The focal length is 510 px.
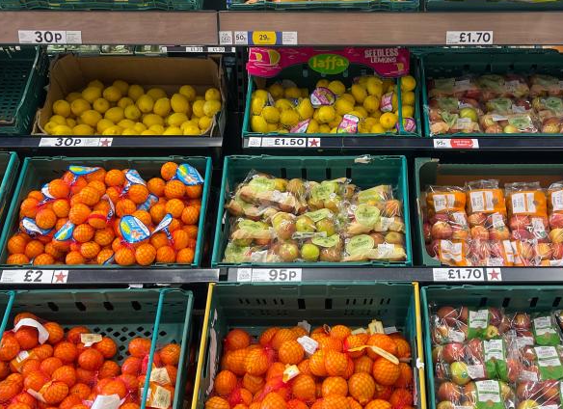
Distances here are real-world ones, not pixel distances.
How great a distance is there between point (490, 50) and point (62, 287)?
2218 millimetres

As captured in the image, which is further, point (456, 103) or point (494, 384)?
point (456, 103)

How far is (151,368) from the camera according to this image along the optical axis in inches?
73.1

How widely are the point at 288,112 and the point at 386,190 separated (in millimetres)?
580

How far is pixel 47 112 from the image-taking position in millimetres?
2482

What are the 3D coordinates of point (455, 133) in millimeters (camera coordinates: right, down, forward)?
(769, -313, 2160)

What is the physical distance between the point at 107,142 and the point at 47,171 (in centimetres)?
34

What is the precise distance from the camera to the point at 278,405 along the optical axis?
1.72 meters

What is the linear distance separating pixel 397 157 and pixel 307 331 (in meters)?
0.81

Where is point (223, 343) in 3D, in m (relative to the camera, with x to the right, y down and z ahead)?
(-0.22, 0.54, 2.07)

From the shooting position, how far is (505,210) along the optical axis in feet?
7.06

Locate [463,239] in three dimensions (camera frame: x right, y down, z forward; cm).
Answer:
(76, 15, 205)

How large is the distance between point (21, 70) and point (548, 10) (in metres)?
2.55

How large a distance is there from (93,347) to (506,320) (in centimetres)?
161

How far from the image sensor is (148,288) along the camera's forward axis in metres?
2.04

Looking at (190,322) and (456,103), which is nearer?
(190,322)

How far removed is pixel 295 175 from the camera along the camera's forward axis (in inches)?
92.9

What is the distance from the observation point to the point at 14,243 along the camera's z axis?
214cm

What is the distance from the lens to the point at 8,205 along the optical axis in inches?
90.0

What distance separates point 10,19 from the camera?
6.49 feet

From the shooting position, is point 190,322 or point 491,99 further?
point 491,99
